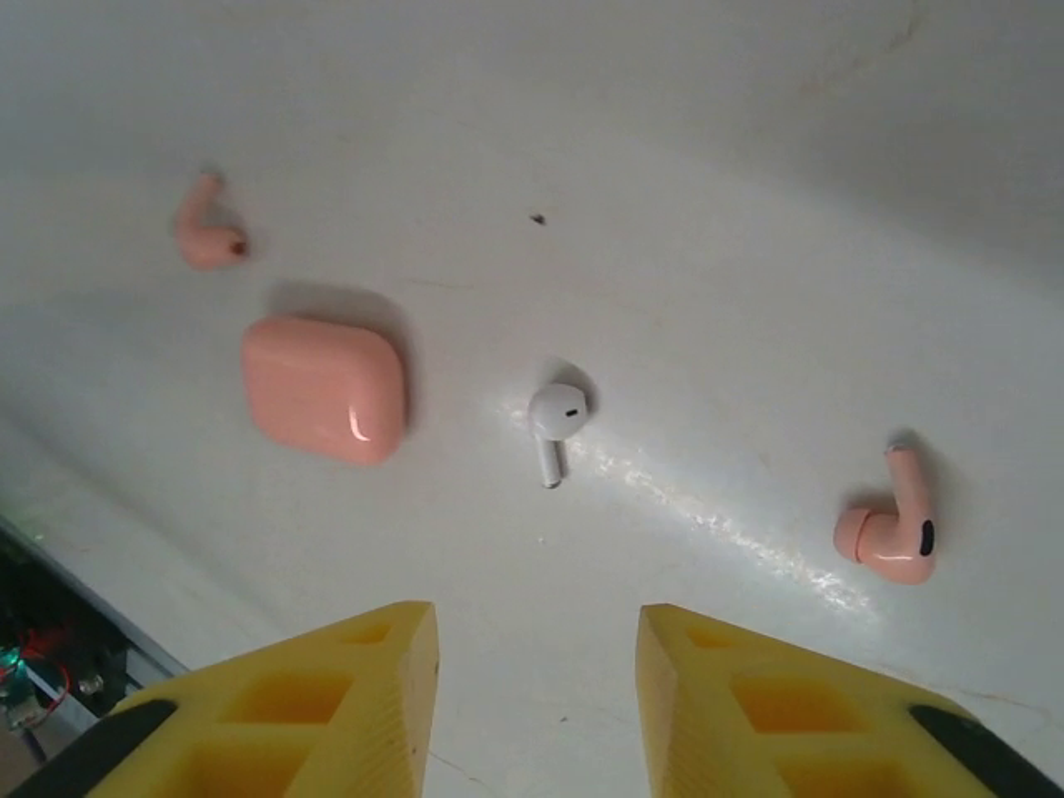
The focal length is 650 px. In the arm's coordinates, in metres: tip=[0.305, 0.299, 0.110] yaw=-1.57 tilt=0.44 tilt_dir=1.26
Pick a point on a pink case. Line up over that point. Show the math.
Pink case: at (326, 394)
Going straight down, the gripper lands at: (679, 422)
Gap right in the image ≈ -0.104 m
Gap up in the image ≈ -0.002 m
Image right, in the arm's axes = (cos(yaw), sin(yaw)) = (cos(-1.57), sin(-1.57)) = (0.001, -1.000)
Image up, in the arm's axes = (-sin(yaw), cos(yaw)) = (1.000, 0.001)
Move = gap right × image right + gap up × image up = -0.104 × (0.001, -1.000) + (-0.002) × (1.000, 0.001) = (-0.002, 0.104) m
Target = tip + move = (0.305, 0.299) + (-0.002, 0.104) = (0.303, 0.403) m
Length of the move = √((-0.002)² + 0.104²) = 0.104 m
Lined up already (within 0.02 m)? 0.104 ≥ 0.02, so no
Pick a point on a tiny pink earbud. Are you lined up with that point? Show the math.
Tiny pink earbud: at (891, 544)
Going straight down, the gripper lands at: (679, 422)
Gap right in the image ≈ 0.053 m
Gap up in the image ≈ -0.016 m
Image right, in the arm's axes = (cos(yaw), sin(yaw)) = (cos(-1.57), sin(-1.57)) = (0.001, -1.000)
Image up, in the arm's axes = (-sin(yaw), cos(yaw)) = (1.000, 0.001)
Move = gap right × image right + gap up × image up = 0.053 × (0.001, -1.000) + (-0.016) × (1.000, 0.001) = (-0.016, -0.053) m
Target = tip + move = (0.305, 0.299) + (-0.016, -0.053) = (0.289, 0.246) m
Length of the move = √((-0.016)² + (-0.053)²) = 0.055 m
Lined up (within 0.02 m)? 0.055 ≥ 0.02, so no
